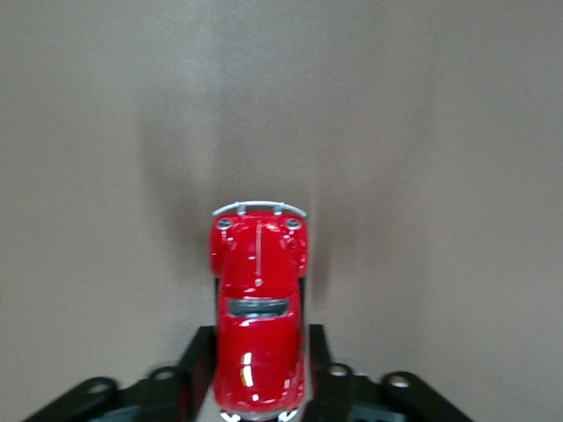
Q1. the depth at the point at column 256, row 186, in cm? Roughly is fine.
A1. About 17 centimeters.

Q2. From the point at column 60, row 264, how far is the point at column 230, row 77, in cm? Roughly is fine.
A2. About 12 centimeters.

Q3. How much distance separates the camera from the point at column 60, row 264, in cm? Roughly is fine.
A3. About 17 centimeters.

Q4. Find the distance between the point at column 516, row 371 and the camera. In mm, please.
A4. About 193 millimeters.

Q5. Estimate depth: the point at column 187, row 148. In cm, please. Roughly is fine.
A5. About 16 centimeters.

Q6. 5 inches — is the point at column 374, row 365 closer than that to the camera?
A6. No.

